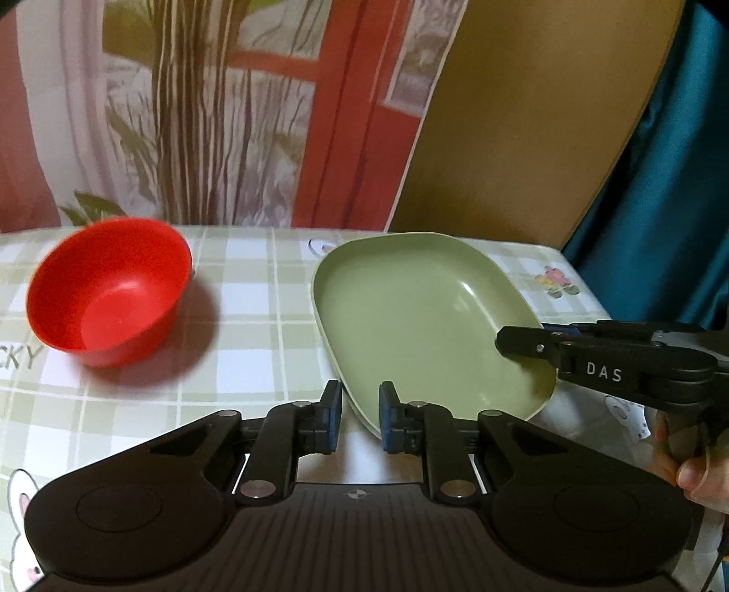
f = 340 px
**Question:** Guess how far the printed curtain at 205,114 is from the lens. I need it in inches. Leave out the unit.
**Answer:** 9.8

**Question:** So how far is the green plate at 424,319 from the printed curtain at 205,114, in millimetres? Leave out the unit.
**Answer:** 260

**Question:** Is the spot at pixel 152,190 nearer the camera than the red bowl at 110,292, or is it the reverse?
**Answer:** red bowl at 110,292

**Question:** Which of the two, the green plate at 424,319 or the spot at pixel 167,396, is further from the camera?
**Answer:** green plate at 424,319

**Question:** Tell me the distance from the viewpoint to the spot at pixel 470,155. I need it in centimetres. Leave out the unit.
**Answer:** 35.0

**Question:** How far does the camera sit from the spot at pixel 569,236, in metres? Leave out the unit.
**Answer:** 0.475

